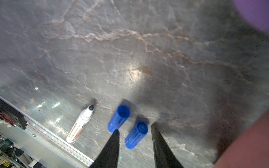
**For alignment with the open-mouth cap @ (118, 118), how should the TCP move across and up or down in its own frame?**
0.016 meters left and 0.016 meters up to line up with the open-mouth cap @ (118, 118).

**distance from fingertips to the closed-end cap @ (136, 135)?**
Looks like 0.001 meters.

